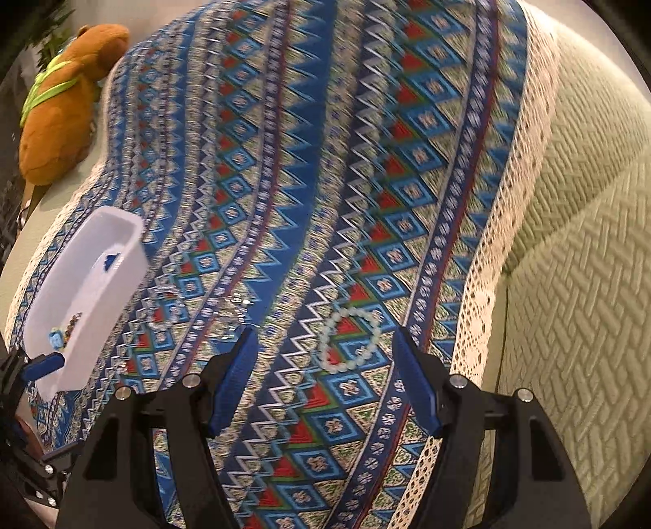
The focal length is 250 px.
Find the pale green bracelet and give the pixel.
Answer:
(349, 339)

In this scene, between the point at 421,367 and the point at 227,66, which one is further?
the point at 227,66

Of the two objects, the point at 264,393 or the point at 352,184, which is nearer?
the point at 264,393

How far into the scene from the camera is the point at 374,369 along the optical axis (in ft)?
0.685

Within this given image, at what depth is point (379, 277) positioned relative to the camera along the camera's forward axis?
260 mm

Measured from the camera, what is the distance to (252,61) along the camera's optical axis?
0.203 meters

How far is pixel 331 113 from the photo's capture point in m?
0.216

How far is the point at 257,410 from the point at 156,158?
0.410 meters

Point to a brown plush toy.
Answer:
[64, 101]

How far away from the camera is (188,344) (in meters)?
0.232

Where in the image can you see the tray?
(94, 293)

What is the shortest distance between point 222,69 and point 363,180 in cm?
23.2

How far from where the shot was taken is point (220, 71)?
219 millimetres

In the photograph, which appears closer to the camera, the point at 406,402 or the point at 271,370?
the point at 406,402

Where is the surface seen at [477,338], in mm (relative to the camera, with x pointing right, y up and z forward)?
(154, -68, 208)

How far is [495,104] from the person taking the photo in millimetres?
148

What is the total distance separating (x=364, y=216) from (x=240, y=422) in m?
0.241

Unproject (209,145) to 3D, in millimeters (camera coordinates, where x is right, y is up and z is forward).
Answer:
(-153, 169, 281)

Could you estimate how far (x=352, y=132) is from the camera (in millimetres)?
220

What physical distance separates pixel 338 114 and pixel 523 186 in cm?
20.0
